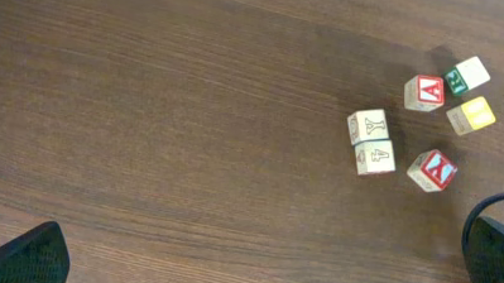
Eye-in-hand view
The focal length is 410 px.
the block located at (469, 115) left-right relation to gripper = right
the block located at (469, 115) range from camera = 43.3 cm
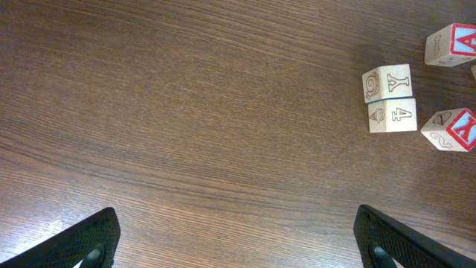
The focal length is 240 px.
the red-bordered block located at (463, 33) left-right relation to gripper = right
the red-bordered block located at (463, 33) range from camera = 22.4 cm
